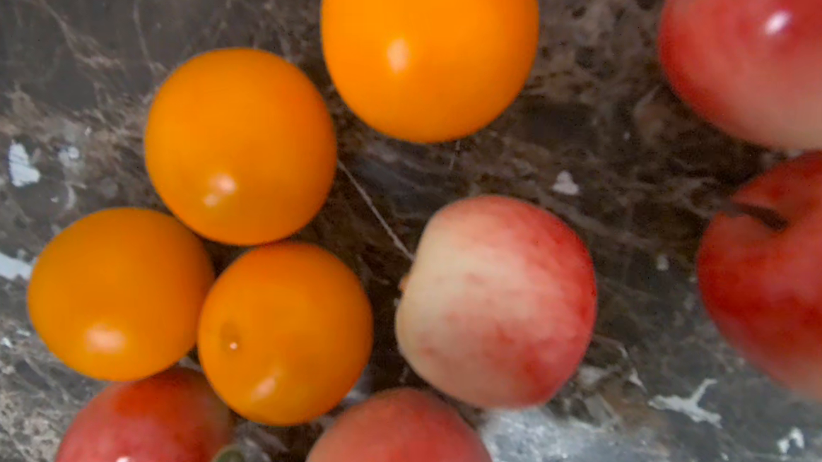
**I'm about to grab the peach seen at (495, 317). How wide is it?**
To fit around the peach seen at (495, 317), the fingers should spread 2.9 cm.

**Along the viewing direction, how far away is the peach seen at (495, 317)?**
The estimated depth of the peach seen at (495, 317) from the camera is 7.0 cm.

